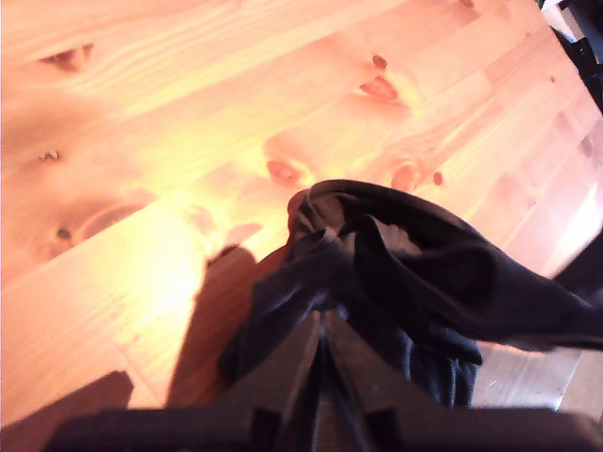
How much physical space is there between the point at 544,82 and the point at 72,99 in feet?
1.661

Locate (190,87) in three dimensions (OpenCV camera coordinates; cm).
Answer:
(-7.6, -9.3, 26.9)

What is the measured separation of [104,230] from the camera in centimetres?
22.3

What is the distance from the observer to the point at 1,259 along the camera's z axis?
197 mm

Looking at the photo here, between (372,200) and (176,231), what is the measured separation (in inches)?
4.83

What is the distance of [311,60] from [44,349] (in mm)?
259

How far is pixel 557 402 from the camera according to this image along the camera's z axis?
0.380 metres

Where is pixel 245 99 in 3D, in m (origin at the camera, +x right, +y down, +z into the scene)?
(-0.045, -0.092, 0.288)

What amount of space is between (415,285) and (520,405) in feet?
0.650

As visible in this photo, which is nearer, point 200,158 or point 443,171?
point 200,158

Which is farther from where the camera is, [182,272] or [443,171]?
[443,171]

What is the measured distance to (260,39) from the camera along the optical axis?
12.10 inches

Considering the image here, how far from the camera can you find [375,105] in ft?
1.157

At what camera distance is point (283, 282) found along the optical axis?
230mm

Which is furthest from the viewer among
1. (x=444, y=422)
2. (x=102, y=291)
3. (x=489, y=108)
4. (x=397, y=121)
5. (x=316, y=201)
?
(x=489, y=108)

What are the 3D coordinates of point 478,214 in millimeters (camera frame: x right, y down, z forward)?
(150, -19, 387)

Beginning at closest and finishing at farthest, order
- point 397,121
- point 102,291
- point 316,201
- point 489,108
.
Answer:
1. point 102,291
2. point 316,201
3. point 397,121
4. point 489,108

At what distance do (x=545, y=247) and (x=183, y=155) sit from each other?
36.2 cm

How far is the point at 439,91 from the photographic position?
0.402 metres

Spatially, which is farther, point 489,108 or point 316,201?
point 489,108

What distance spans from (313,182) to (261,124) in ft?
0.173

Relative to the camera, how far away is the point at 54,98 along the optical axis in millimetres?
226

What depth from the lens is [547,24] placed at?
1.826 feet
